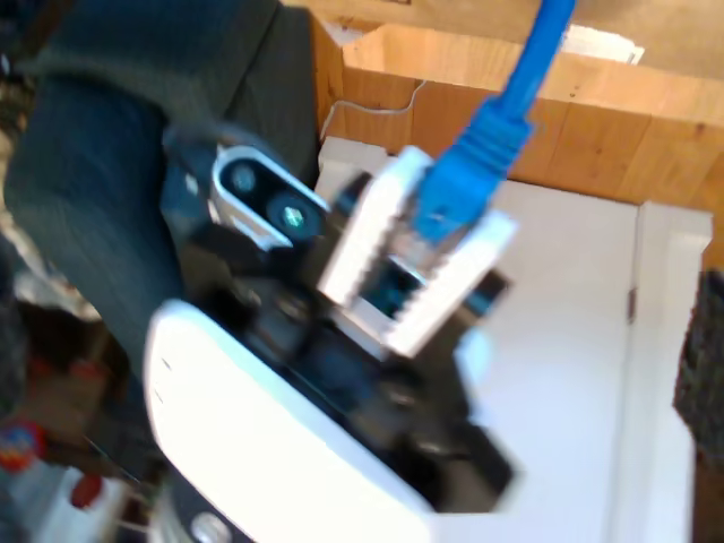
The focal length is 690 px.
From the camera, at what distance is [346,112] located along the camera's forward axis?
7.244 ft

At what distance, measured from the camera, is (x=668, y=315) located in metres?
1.958

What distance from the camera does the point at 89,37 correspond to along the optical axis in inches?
42.96

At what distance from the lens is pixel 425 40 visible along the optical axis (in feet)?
2.149

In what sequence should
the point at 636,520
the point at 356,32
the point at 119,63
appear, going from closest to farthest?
the point at 356,32 → the point at 119,63 → the point at 636,520

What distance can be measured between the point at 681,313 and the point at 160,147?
4.926ft

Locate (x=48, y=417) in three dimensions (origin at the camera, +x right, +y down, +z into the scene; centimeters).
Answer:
(-146.2, 67.6, 315.1)

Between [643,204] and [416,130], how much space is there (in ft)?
2.429

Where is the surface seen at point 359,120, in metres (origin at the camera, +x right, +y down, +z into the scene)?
(-0.036, -0.480, 2.226)

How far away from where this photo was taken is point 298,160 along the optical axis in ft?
6.304

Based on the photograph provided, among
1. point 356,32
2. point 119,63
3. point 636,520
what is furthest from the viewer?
point 636,520

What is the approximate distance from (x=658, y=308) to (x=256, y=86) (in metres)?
1.297

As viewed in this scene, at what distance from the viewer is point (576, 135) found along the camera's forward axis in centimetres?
200.8

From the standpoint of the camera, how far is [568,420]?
1799 mm

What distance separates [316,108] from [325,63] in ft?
0.441

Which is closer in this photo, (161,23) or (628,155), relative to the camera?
(161,23)

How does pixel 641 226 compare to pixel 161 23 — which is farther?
pixel 641 226

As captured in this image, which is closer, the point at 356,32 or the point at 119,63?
the point at 356,32

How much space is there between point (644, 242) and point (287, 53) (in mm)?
1195

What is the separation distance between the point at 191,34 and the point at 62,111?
0.232 meters

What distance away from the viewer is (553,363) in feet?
6.163

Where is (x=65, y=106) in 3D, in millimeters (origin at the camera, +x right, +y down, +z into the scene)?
(-472, -251, 1075)

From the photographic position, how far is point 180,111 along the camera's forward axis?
3.732 ft
